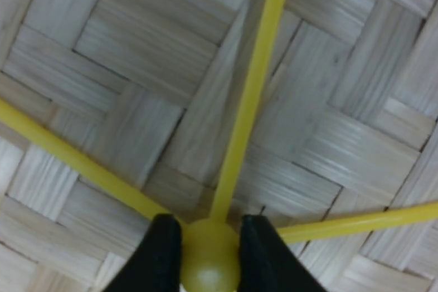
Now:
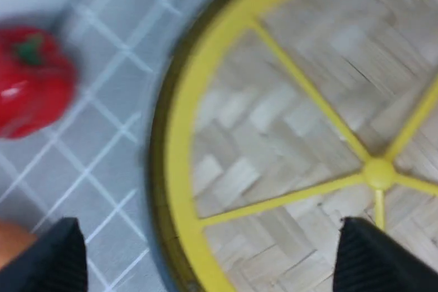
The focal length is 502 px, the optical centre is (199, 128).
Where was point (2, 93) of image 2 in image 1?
out of view
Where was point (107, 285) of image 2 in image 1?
out of view
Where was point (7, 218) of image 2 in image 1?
out of view
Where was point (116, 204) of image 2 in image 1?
out of view
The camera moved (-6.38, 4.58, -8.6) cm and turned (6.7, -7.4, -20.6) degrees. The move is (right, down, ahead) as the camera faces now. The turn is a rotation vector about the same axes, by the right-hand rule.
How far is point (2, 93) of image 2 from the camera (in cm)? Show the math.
In image 1: out of view, so can't triangulate
Depth ~ 32.0 cm
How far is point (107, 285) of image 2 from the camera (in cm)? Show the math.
In image 1: out of view, so can't triangulate
Depth ~ 35.9 cm
